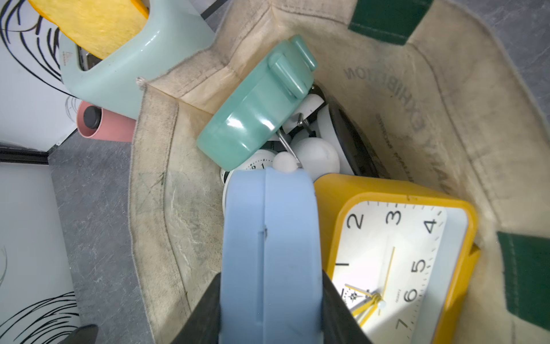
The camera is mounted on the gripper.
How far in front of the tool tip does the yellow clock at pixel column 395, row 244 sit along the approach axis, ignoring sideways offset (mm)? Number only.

30

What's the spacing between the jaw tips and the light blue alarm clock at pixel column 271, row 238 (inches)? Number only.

1.3

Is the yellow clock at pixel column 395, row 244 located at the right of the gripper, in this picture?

yep

